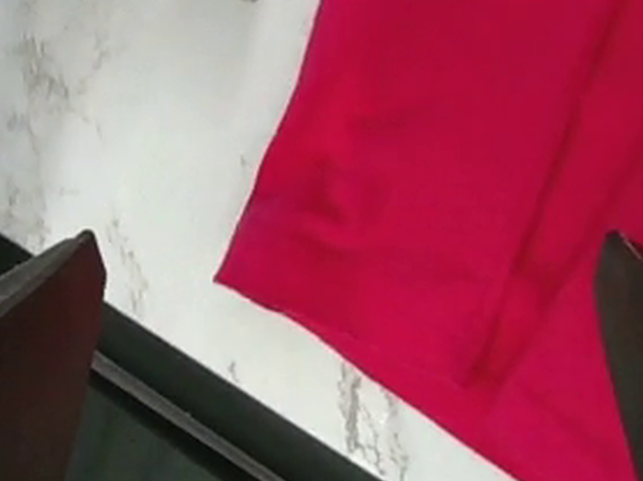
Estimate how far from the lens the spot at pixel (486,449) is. Looks like 29.4 cm.
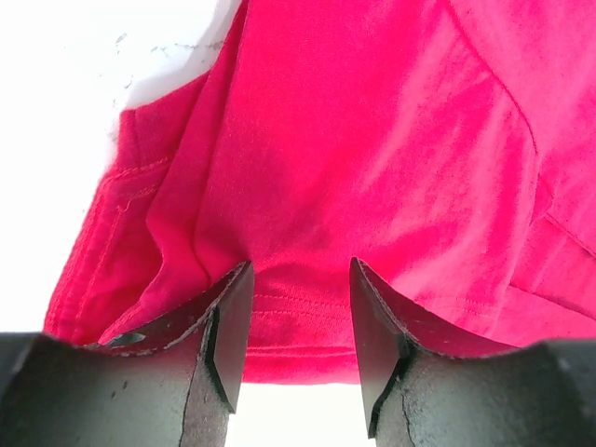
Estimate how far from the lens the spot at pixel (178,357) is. Looks like 6.3 cm.
